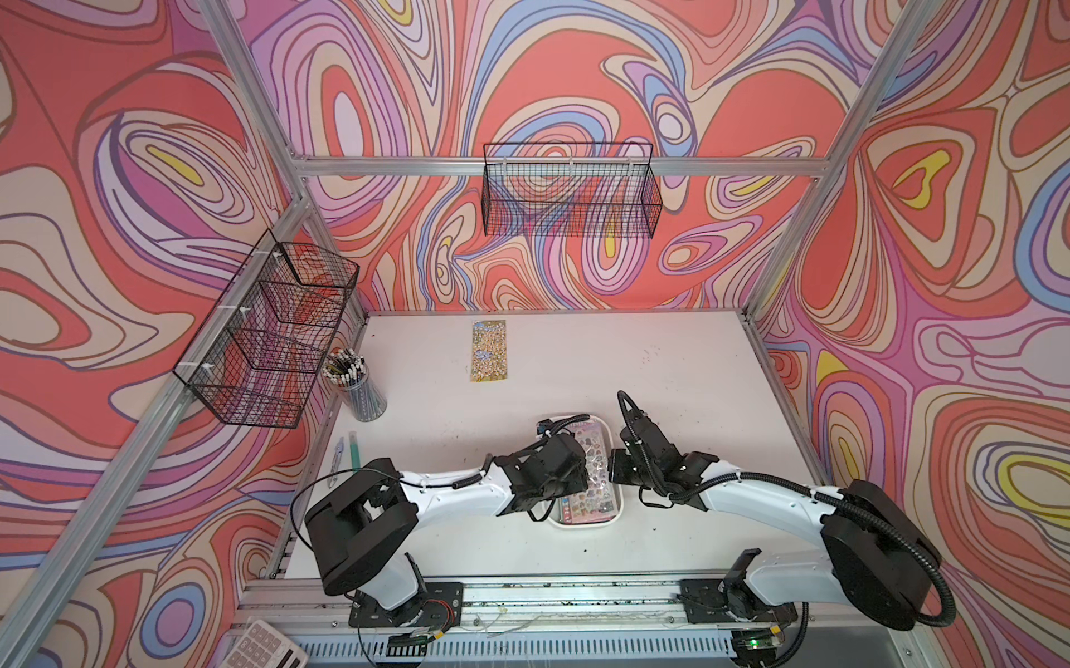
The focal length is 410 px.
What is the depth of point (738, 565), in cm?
67.8
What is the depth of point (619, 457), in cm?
78.0
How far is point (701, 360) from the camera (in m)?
1.116
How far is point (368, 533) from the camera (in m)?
0.436
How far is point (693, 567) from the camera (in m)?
0.791
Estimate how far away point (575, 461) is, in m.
0.668
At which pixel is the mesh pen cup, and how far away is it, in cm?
(368, 404), 95.7 cm
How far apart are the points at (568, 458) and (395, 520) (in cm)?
30.3
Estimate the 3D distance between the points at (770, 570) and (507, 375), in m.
0.692
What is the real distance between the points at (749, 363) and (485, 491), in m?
0.872
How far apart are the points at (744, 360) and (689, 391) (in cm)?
20.5
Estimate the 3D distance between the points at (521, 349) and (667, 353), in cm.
40.7
